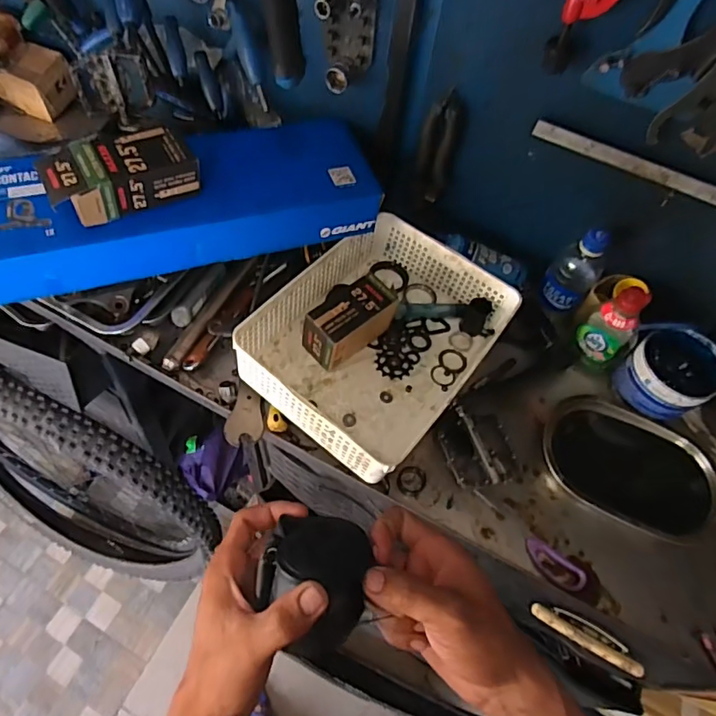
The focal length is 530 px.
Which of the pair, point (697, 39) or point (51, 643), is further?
point (51, 643)

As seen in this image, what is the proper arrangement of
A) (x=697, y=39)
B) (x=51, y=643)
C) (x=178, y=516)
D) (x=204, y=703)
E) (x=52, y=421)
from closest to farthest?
(x=204, y=703) < (x=697, y=39) < (x=52, y=421) < (x=178, y=516) < (x=51, y=643)

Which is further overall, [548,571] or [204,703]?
[548,571]

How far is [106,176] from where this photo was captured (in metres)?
0.55

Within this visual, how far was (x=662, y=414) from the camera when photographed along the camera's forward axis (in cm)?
70.6

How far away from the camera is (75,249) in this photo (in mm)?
579

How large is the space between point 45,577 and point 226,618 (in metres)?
1.25

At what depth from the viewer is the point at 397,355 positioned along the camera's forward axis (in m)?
0.73

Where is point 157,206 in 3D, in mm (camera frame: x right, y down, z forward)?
(-242, -183, 611)

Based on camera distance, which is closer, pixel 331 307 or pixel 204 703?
pixel 204 703

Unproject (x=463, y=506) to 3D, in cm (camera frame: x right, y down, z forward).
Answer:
(12.6, 18.0, 65.7)

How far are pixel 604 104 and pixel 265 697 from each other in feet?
4.34

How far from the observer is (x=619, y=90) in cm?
55.7

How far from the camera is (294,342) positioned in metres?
0.71

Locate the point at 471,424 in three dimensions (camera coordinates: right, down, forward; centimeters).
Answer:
(14.2, 8.3, 68.1)

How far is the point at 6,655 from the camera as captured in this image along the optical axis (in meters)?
1.21

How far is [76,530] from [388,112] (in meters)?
1.26

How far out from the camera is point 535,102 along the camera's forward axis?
0.61m

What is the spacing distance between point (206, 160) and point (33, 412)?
561 millimetres

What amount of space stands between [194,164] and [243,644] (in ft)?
1.64

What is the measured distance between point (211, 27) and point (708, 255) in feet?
2.35

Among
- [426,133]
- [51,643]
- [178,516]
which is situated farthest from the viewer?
[51,643]

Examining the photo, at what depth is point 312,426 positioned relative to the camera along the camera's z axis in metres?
0.60
